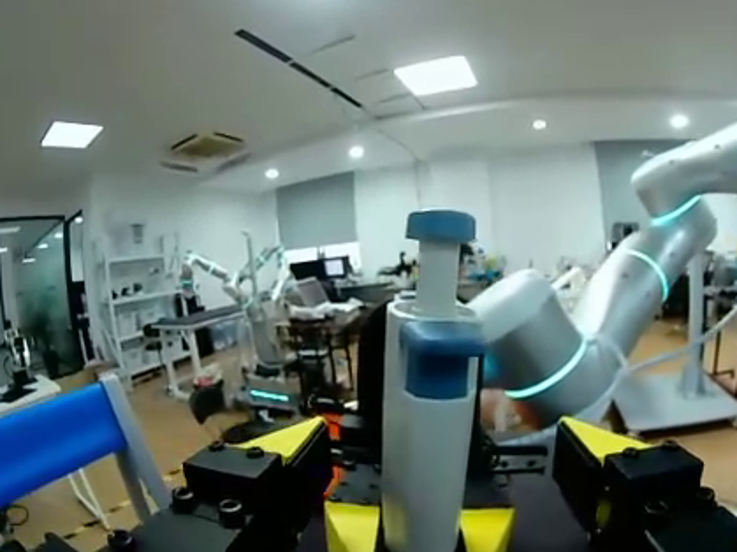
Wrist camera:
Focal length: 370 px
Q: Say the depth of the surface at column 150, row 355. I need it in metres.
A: ~4.03 m
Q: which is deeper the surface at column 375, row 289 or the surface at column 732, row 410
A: The surface at column 375, row 289
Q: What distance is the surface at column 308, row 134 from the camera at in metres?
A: ~4.15 m
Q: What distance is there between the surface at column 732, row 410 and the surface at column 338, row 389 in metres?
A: ~2.88 m
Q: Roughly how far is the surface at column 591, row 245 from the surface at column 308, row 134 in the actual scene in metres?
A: ~4.03 m
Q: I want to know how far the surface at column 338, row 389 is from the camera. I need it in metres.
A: ~3.02 m
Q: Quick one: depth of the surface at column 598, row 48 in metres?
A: ~2.12 m
